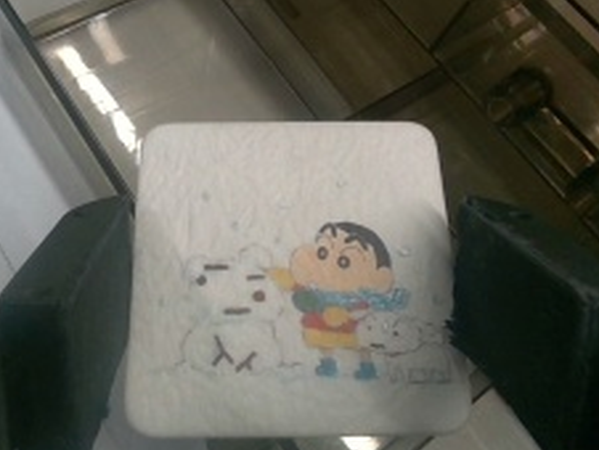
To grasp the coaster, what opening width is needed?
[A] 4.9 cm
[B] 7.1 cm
A
